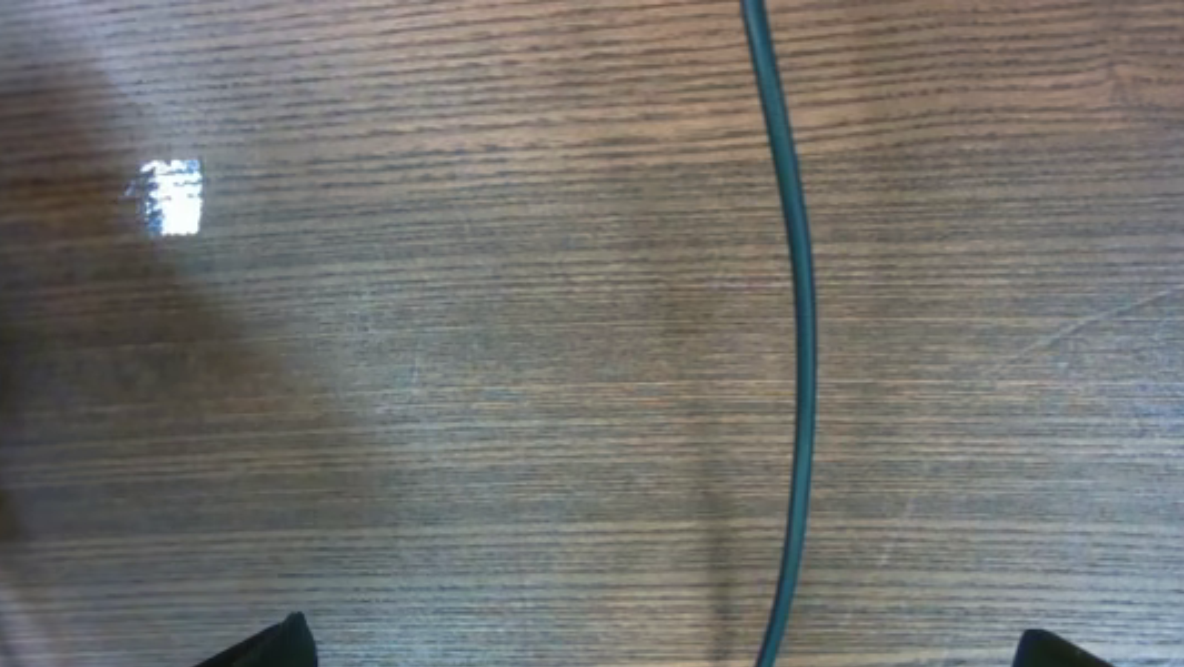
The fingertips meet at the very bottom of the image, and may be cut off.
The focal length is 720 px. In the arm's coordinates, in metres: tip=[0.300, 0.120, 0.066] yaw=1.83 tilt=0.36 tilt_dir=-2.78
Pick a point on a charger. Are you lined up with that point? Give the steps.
Charger: at (805, 334)
Spot straight below the gripper: (675, 521)
Offset right in the image: about 0.029 m
Offset up in the image: about 0.044 m
Image right, in the arm's axes = (cos(yaw), sin(yaw)) = (cos(1.83), sin(1.83)) = (-0.256, 0.967)
Image up, in the arm's axes = (-sin(yaw), cos(yaw)) = (-0.967, -0.256)
Move = offset right * image right + offset up * image up = 0.029 * (-0.256, 0.967) + 0.044 * (-0.967, -0.256) = (-0.050, 0.017) m
Target = tip + move = (0.300, 0.120) + (-0.050, 0.017) = (0.250, 0.137) m
Distance to move = sqrt((-0.050)^2 + 0.017^2) = 0.053 m
Lined up (within 0.02 m)? 0.053 >= 0.02, so no
